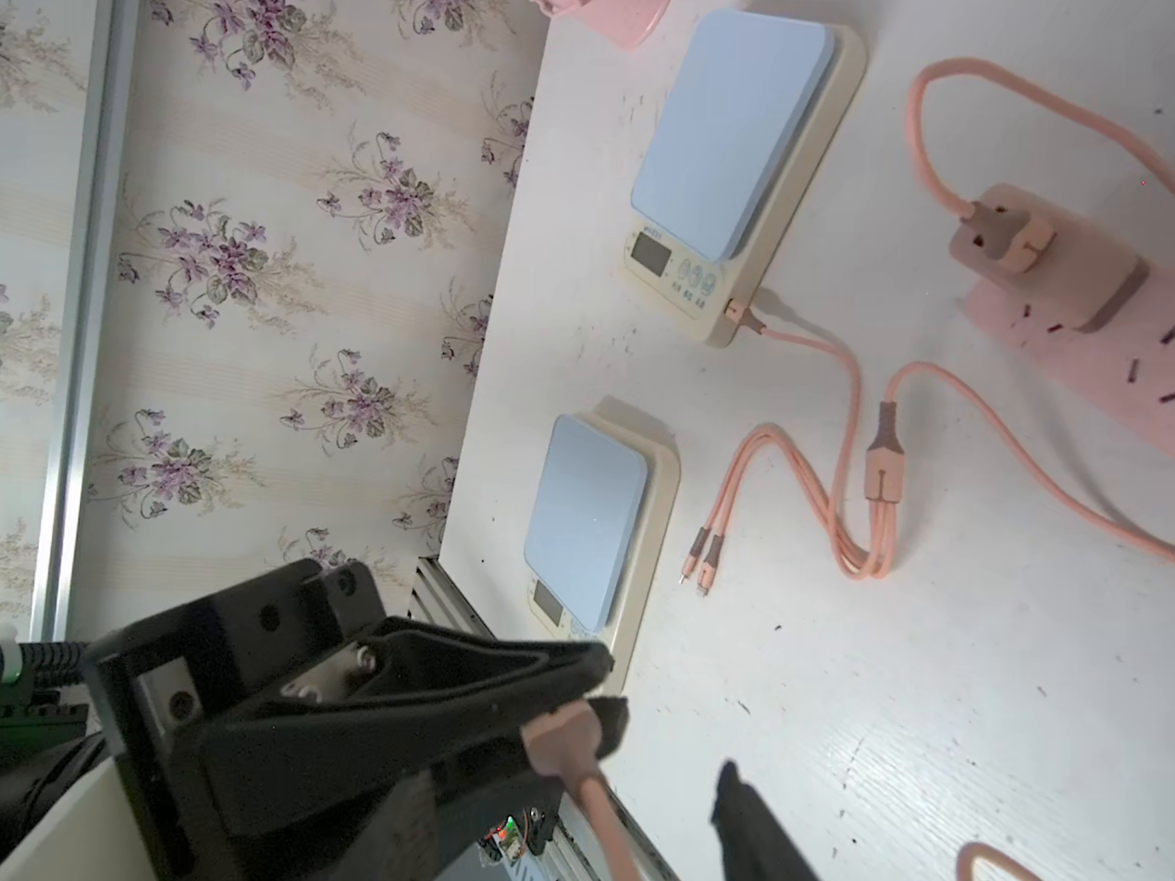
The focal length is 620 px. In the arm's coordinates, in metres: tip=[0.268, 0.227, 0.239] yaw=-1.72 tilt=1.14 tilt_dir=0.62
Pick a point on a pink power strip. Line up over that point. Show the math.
Pink power strip: at (1135, 367)
Spot straight below the gripper: (1126, 715)
Offset right in the picture ~ 0.028 m
Offset up in the picture ~ 0.107 m
Picture right, in the arm's axes = (cos(yaw), sin(yaw)) = (cos(-1.72), sin(-1.72)) = (-0.149, -0.989)
Picture up, in the arm's axes = (-sin(yaw), cos(yaw)) = (0.989, -0.149)
Move = offset right * picture right + offset up * picture up = 0.028 * (-0.149, -0.989) + 0.107 * (0.989, -0.149) = (0.102, -0.044) m
Target = tip + move = (0.268, 0.227) + (0.102, -0.044) = (0.370, 0.183) m
Distance to move = sqrt(0.102**2 + (-0.044)**2) = 0.111 m
Lined up already (within 0.02 m)? 0.111 >= 0.02, so no
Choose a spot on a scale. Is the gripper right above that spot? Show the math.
Scale: at (765, 86)
Spot straight below the gripper: (1126, 715)
Offset right in the picture ~ -0.100 m
Offset up in the picture ~ 0.310 m
Picture right, in the arm's axes = (cos(yaw), sin(yaw)) = (cos(-1.72), sin(-1.72)) = (-0.149, -0.989)
Picture up, in the arm's axes = (-sin(yaw), cos(yaw)) = (0.989, -0.149)
Move = offset right * picture right + offset up * picture up = -0.100 * (-0.149, -0.989) + 0.310 * (0.989, -0.149) = (0.321, 0.053) m
Target = tip + move = (0.268, 0.227) + (0.321, 0.053) = (0.589, 0.280) m
Distance to move = sqrt(0.321**2 + 0.053**2) = 0.325 m
Lined up (within 0.02 m)? 0.325 >= 0.02, so no
